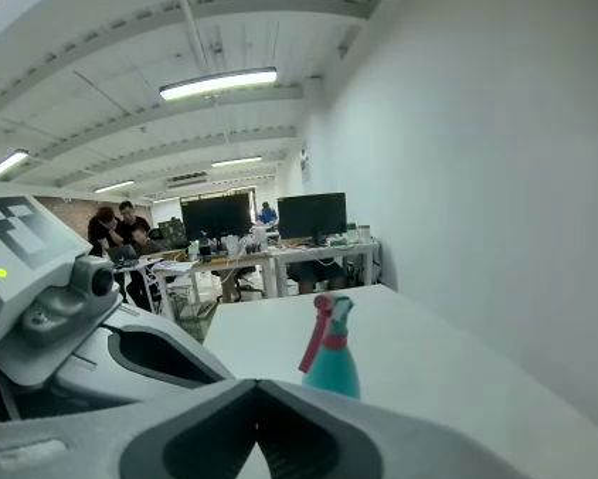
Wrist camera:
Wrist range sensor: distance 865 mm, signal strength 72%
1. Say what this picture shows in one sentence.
A teal spray bottle with a red trigger stands on a white table in an office, seen from just behind a robot's gripper.
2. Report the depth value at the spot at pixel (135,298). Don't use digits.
seven feet
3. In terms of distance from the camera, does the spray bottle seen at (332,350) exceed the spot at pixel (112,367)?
yep
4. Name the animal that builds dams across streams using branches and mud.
The beaver
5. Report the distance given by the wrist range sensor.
865 mm
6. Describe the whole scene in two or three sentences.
This is a bright office or workshop with white walls, a white ceiling with beams and long tube lights. A white table with a spray bottle on it is in front of the gripper, and behind it are cluttered desks with two large dark monitors. On the left, a few people are gathered around a laptop.
